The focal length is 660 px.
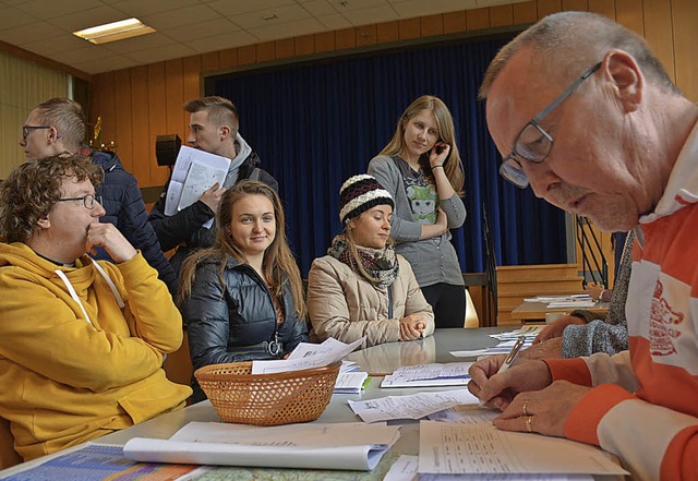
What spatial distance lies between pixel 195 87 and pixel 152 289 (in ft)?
20.6

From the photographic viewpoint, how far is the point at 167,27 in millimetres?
6652

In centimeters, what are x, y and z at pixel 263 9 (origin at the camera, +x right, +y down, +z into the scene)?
(-81, -219, 628)

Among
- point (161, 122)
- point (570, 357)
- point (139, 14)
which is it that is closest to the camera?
point (570, 357)

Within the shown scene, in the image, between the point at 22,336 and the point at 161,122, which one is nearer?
the point at 22,336

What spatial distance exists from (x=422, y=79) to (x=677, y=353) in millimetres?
6332

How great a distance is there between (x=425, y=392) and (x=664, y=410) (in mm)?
576

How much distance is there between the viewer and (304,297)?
2715mm

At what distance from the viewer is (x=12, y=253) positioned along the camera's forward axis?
1.63m

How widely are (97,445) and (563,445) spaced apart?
2.21 feet

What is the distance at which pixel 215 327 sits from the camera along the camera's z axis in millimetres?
2104

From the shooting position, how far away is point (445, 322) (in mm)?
3033

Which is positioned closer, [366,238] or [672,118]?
[672,118]

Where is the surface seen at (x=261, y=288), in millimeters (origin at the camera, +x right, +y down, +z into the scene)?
(-302, 165, 2273)

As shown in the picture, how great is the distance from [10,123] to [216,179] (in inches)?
197

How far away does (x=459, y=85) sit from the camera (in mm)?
6742

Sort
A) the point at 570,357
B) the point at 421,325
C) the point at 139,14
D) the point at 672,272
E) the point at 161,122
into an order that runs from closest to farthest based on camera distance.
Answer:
the point at 672,272 < the point at 570,357 < the point at 421,325 < the point at 139,14 < the point at 161,122

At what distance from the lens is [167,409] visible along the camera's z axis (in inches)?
65.7

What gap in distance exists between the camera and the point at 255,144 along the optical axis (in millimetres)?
7562

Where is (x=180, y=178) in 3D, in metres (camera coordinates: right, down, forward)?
(-0.76, -0.28, 2.97)

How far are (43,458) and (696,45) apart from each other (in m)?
6.52

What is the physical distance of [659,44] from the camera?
19.7 feet

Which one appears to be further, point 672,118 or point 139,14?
point 139,14
